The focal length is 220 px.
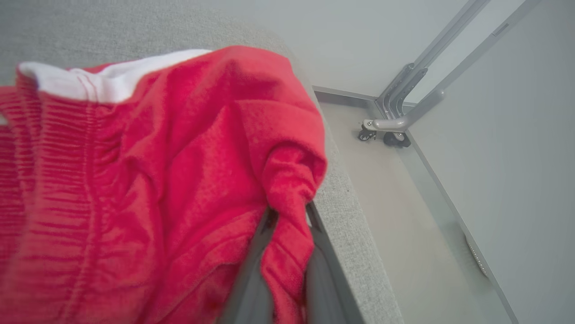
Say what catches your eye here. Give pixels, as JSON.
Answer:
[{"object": "crumpled red cloth garment", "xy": [157, 157]}]

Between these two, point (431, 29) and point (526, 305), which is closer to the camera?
point (526, 305)

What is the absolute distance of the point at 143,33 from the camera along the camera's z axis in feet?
0.58

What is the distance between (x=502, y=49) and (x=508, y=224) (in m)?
0.43

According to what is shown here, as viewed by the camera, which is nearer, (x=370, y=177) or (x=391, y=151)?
(x=370, y=177)

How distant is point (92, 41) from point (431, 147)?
0.78 meters

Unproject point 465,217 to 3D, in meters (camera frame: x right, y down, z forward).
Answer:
(0.481, 0.099, 0.586)

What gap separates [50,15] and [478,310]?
0.94 m

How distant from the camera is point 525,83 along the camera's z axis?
479 mm

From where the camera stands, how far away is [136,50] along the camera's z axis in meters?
0.16

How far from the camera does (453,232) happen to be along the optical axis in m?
0.70

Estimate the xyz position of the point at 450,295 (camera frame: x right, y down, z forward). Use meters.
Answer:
(0.434, 0.306, 0.572)

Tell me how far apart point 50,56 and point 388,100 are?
3.008ft

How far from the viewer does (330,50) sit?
634 mm

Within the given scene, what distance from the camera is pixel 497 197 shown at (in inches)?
20.54

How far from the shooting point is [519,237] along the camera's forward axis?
481 mm

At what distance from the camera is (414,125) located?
728 mm

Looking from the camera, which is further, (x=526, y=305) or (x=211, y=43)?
(x=526, y=305)
